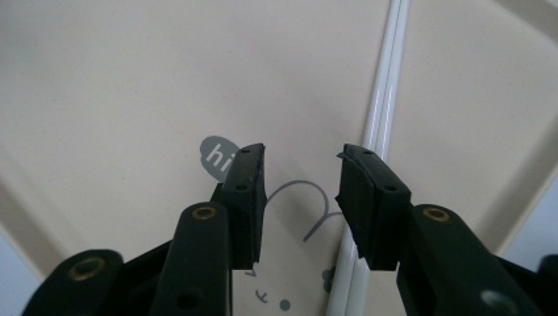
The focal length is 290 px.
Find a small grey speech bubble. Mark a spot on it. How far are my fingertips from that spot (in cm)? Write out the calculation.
Where the fingertips would meet: pixel (301, 174), depth ≈ 11.2 cm
Small grey speech bubble: pixel (217, 148), depth ≈ 13.9 cm
Forward = object depth − fingertip depth = 13.9 − 11.2 = 2.7 cm
Right of the fingertips ≈ -3.8 cm
Down from the fingertips ≈ -1.1 cm
Total distance = √(forward² + right² + down²) = √(2.7² + (-3.8)² + (-1.1)²) = 4.8 cm
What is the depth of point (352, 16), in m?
0.16
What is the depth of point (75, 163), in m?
0.14
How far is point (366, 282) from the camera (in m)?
0.12
